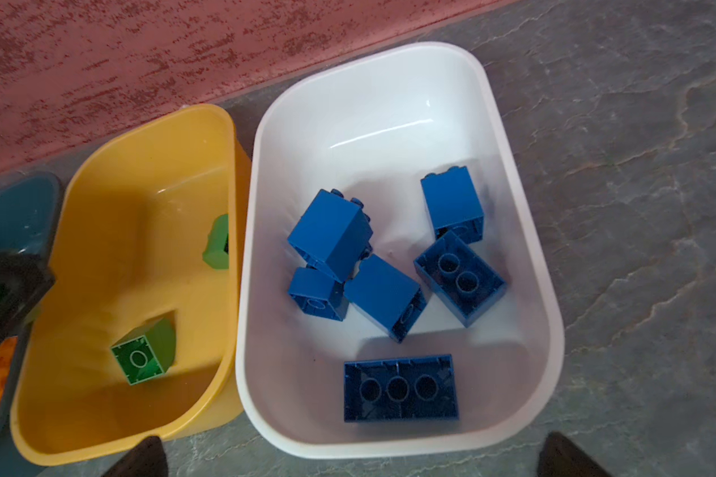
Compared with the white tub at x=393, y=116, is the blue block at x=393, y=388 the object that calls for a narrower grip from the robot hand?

yes

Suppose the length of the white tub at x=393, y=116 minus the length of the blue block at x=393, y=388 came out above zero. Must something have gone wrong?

no

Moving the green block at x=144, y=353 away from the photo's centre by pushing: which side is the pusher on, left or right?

right

